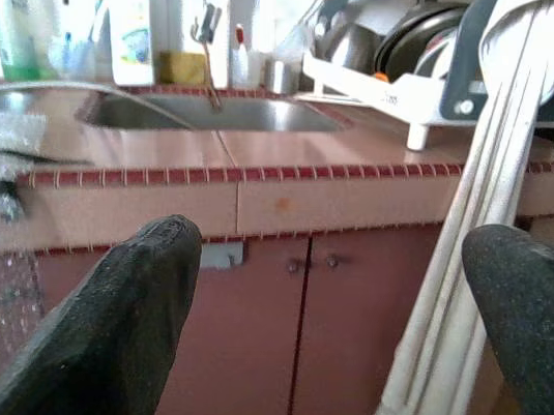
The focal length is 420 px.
Along the camera's viewing axis, the spot at (338, 3) is 857 millimeters out.
Relative to the camera, the cabinet doors at (314, 319) sit at a depth of 617 millimeters.
The camera's distance to the spot at (39, 228) comes out to 386 millimeters.
Between the spot at (11, 60) and the spot at (254, 245), the object deeper in the scene is the spot at (11, 60).
In the comparison between the spot at (162, 345) and the spot at (175, 35), the closer to the camera is the spot at (162, 345).
Relative to the camera, the spot at (417, 314) sits at a depth of 559 millimeters.
The 3D distance between the spot at (254, 245) and the cabinet doors at (314, 319) comes to 169 millimeters.
